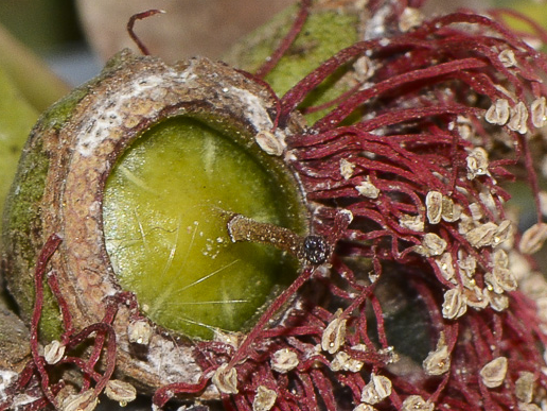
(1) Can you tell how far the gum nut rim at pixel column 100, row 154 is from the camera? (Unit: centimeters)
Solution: Around 8.9 centimeters.
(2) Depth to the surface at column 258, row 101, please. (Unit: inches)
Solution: Maybe 3.6 inches.
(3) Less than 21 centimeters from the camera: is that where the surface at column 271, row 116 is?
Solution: Yes
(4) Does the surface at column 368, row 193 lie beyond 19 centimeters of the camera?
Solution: No
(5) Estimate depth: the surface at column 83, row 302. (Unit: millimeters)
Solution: Somewhere near 90 millimeters.
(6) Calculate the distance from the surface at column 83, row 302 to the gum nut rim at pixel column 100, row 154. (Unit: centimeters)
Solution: It's about 0.6 centimeters.
